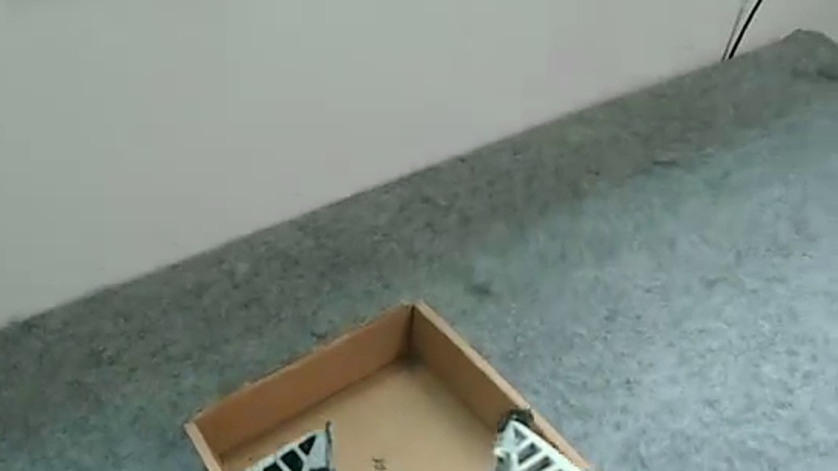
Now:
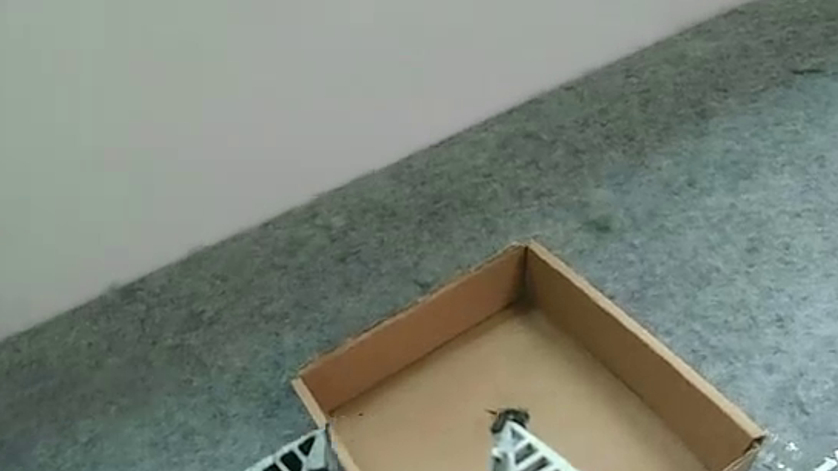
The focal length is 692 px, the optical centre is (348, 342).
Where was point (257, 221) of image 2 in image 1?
[164, 263]
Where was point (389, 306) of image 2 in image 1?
[287, 353]
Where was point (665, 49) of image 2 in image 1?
[548, 132]
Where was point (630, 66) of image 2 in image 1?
[517, 145]
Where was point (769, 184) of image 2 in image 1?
[628, 262]
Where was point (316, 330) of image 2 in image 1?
[216, 373]
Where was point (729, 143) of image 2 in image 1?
[597, 222]
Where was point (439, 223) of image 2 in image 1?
[339, 276]
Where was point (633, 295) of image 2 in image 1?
[507, 355]
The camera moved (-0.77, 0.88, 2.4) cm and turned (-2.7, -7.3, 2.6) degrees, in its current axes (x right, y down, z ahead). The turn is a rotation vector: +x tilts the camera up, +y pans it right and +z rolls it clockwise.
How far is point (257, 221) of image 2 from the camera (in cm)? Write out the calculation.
Same point in image 1: (164, 263)
Lens distortion: small
Corrected for the turn = (164, 263) rotated by (2.7, 7.3, -2.6) degrees = (251, 238)
Shift in y = 238 - 221 = 17 px
Pixels from centre = 238 - 342 = -104 px
Depth = (focal length × move down - pixels from centre × move ahead) / shift = (692 × 0.88 - (-104) × 2.4) / 17 = (608.96 - (-249.6)) / 17 = 858.56 / 17 = 50.5 cm
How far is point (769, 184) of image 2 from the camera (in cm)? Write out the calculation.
Same point in image 1: (628, 262)
Lens distortion: small
Corrected for the turn = (628, 262) rotated by (2.7, 7.3, -2.6) degrees = (734, 207)
Shift in x = 734 - 769 = -35 px
Pixels from centre = 734 - 348 = 386 px
Depth = (focal length × move right - pixels from centre × move ahead) / shift = (692 × (-0.77) - 386 × 2.4) / (-35) = (-532.84 - 926.4) / (-35) = -1459.24 / (-35) = 41.7 cm
